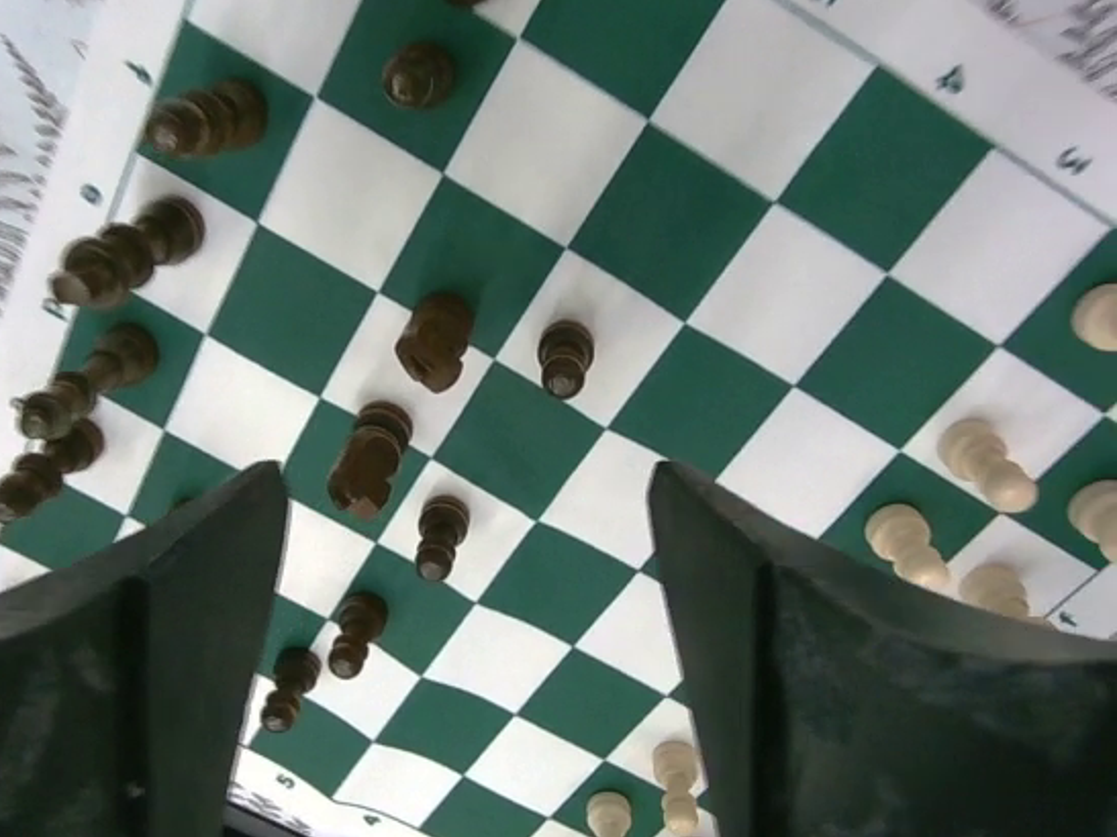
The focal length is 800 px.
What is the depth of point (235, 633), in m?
0.121
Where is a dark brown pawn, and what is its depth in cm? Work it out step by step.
Pixel: (362, 617)
Edges: (350, 676), (366, 592)
Apparent size = sqrt((366 - 350)^2 + (676 - 592)^2) = 86 px
Physical size: about 2.8 cm
Depth = focal length * physical size / apparent size = 800 * 2.8 / 86 = 26.0 cm
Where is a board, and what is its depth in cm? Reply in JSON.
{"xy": [678, 156], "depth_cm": 19.7}
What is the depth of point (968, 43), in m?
0.180
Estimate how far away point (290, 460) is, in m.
0.244
